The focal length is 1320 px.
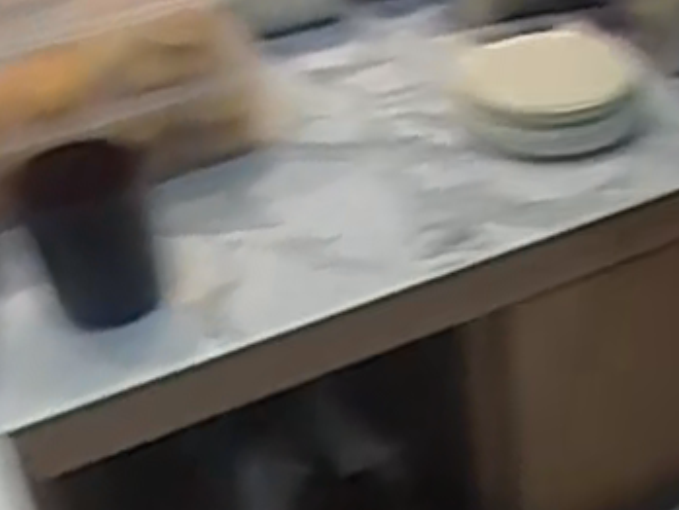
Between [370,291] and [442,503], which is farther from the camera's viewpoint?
[442,503]

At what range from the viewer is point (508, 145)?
2.960 ft

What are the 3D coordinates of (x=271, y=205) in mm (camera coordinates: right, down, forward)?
(-45, -33, 904)

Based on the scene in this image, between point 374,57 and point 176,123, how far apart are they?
199 millimetres

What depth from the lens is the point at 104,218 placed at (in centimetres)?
85.1

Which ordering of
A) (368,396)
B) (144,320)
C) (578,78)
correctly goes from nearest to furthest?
1. (144,320)
2. (578,78)
3. (368,396)

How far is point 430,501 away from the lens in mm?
1134

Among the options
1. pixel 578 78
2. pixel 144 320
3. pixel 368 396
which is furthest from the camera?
pixel 368 396

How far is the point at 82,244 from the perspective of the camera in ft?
2.70

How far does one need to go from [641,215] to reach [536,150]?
0.288 ft

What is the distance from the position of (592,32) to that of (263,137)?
0.26m

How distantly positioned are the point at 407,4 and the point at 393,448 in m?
0.37

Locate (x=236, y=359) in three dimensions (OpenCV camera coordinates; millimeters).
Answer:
(-61, 62, 799)

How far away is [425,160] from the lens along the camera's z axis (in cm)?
93.0

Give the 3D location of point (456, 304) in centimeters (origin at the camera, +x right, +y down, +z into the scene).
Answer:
(7.5, 3.2, 84.4)

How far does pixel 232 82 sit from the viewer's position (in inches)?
37.90

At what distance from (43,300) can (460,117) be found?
324 millimetres

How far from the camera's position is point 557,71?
37.38 inches

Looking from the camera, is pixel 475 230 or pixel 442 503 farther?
pixel 442 503

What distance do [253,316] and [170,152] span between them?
16.7cm

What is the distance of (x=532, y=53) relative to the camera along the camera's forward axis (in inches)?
38.41

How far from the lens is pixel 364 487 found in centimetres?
111.4

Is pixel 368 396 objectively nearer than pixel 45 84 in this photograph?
No
